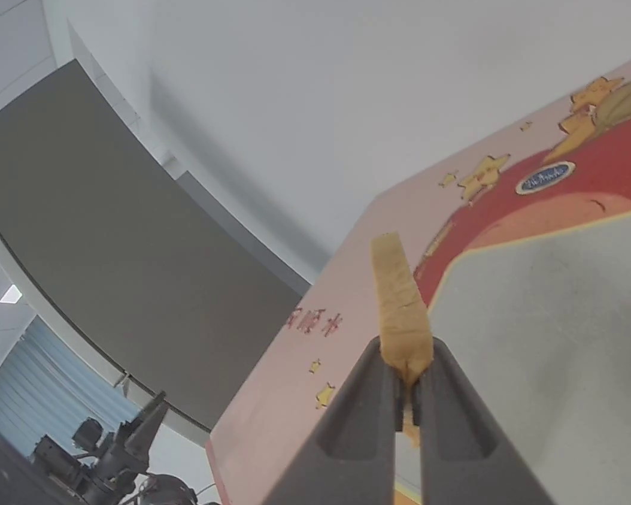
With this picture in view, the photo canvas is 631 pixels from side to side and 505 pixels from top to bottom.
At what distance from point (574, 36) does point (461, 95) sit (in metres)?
0.159

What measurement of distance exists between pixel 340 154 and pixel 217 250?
492mm

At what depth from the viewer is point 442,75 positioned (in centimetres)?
32.5

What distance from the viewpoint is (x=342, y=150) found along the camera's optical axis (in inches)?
21.15

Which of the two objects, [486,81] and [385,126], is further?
[385,126]

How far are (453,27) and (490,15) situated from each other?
4.7cm

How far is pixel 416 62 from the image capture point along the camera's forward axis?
1.086 ft

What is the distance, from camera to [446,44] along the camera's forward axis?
0.290m

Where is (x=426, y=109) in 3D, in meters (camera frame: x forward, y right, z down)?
(0.377, 0.147, -0.195)

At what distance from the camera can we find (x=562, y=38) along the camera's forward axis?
20.1 centimetres

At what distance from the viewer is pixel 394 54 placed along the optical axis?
0.341 m

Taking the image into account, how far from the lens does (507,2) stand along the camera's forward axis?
210 mm

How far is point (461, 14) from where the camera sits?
0.822 feet

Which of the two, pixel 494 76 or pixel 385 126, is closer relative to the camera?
pixel 494 76

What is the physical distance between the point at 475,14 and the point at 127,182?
862mm

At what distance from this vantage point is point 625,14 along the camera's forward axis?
0.138 m

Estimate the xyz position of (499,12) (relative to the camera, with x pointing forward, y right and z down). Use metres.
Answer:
(0.224, 0.183, -0.252)

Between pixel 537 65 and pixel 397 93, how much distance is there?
7.72 inches

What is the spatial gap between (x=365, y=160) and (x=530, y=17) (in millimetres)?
352

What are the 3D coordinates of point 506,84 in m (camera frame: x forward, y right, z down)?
(0.282, 0.220, -0.195)
